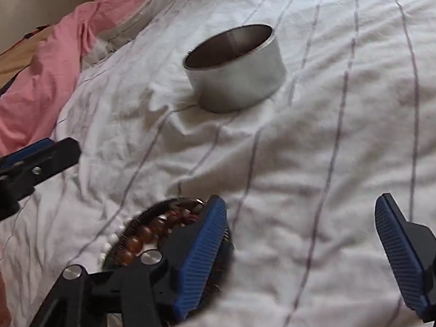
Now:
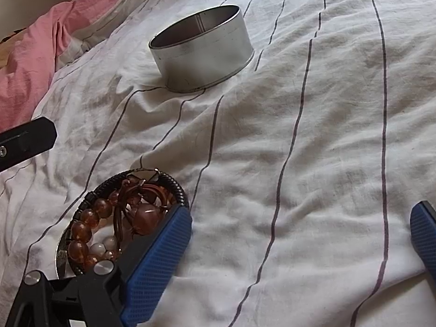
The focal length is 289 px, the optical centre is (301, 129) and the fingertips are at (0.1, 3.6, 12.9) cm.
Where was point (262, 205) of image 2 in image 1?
[301, 238]
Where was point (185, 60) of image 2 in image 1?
[221, 83]
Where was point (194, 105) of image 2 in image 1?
[230, 131]
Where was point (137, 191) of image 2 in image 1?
[180, 220]
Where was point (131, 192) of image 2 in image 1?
[174, 222]
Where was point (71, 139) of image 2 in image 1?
[103, 152]
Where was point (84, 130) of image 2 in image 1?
[116, 144]
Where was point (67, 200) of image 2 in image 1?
[103, 217]
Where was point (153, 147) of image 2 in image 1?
[190, 171]
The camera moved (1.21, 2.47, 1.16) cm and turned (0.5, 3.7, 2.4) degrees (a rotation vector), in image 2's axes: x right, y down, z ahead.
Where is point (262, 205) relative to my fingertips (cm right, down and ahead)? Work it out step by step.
Match in image 1: (301, 238)
Lens distortion: too large to triangulate
Depth ≈ 14.5 cm
Right of the camera = (x - centre x) * depth / focal length = (262 - 301) * 14.5 / 289 = -2.0 cm
Down from the camera = (y - centre y) * depth / focal length = (205 - 129) * 14.5 / 289 = 3.8 cm
Offset = (right, down, depth) - fingertips = (-2.0, 3.8, 14.5) - (0.1, 3.6, 12.9) = (-2.1, 0.2, 1.6) cm
If I closed now, would that point be between the fingertips? maybe
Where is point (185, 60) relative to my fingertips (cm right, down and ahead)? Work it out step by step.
Match in image 1: (221, 83)
Lens distortion: too large to triangulate
Depth ≈ 23.1 cm
Right of the camera ≈ -10.0 cm
Down from the camera ≈ -6.0 cm
Offset = (right, down, depth) - fingertips = (-10.0, -6.0, 23.1) - (0.1, 3.6, 12.9) = (-10.1, -9.6, 10.2) cm
If I closed now, would that point be between the fingertips? no
